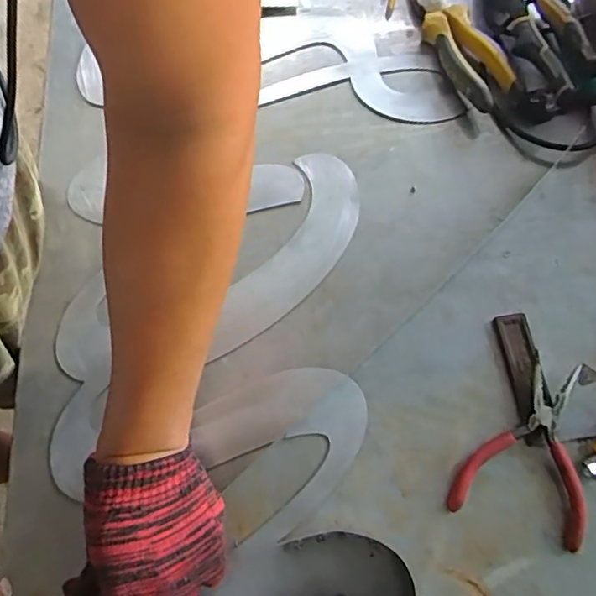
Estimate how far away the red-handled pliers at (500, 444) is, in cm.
48.4
